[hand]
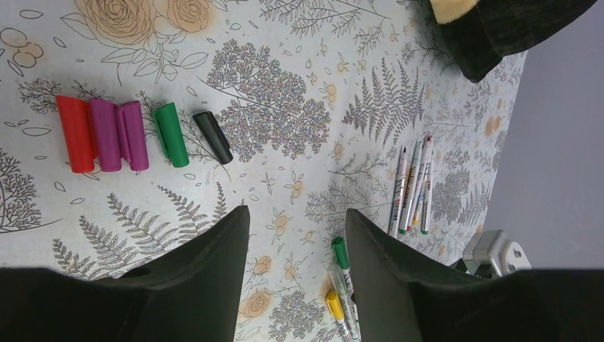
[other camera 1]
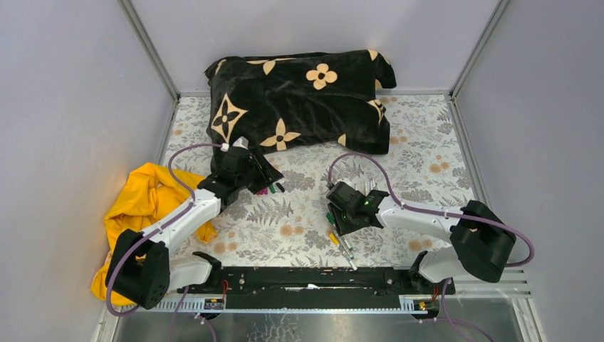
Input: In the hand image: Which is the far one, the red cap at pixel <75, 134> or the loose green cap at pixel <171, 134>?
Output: loose green cap
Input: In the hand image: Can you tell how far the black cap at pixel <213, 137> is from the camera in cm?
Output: 21.4
